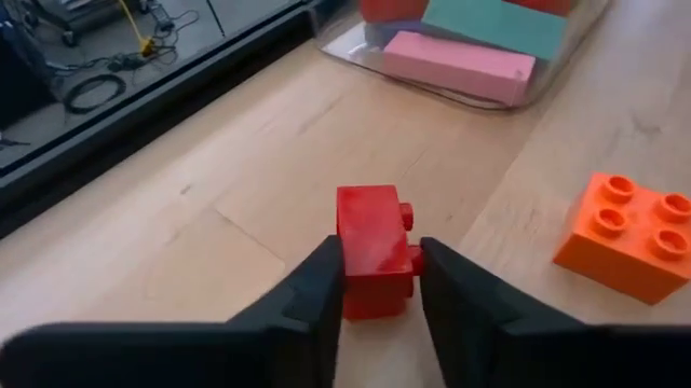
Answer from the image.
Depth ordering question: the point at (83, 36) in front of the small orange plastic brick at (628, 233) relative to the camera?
No
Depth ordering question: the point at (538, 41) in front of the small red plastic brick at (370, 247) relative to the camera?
No
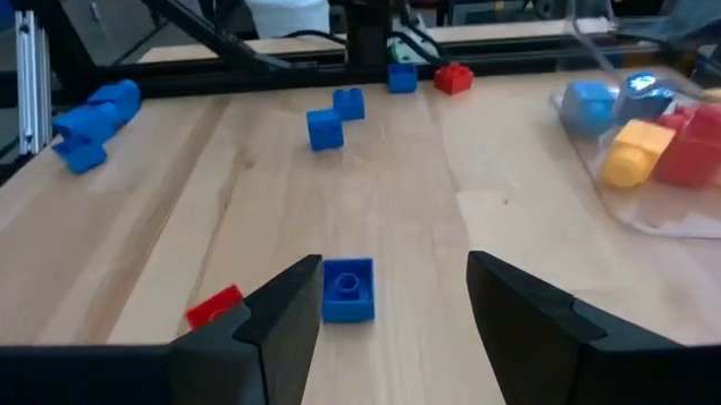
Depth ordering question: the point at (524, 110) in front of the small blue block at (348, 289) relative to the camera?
No
